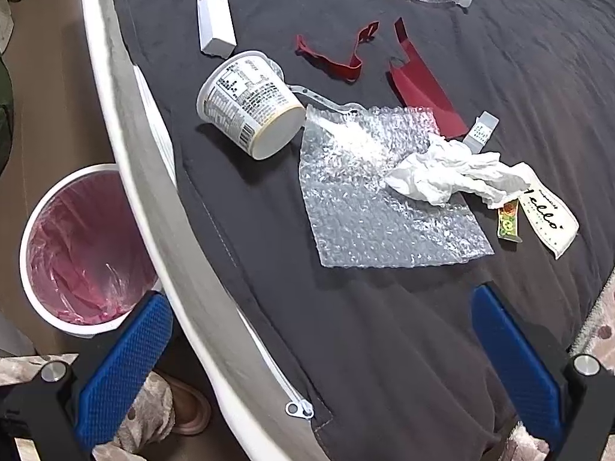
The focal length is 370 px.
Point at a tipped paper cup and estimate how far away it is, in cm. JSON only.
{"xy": [247, 105], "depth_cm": 24.3}
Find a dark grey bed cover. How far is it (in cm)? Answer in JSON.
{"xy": [537, 71], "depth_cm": 43.0}
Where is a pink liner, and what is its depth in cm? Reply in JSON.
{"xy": [86, 254], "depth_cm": 55.5}
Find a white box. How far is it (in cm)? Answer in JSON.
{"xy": [214, 24], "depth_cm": 36.2}
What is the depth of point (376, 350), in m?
0.202
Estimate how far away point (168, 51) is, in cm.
32.4
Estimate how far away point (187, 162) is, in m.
0.251
